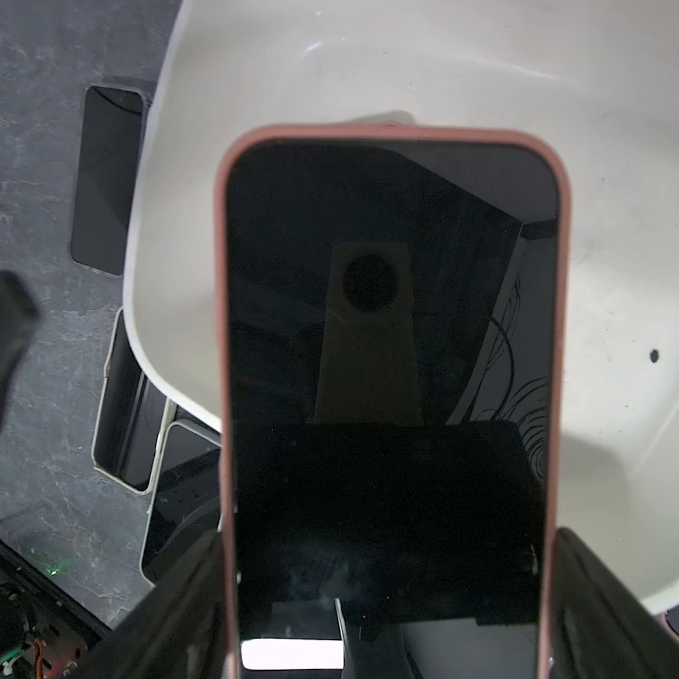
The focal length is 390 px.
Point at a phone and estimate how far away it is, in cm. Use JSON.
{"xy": [427, 401], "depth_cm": 9.4}
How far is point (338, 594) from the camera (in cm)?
9.2
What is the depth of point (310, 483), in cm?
9.2
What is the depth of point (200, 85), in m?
0.254
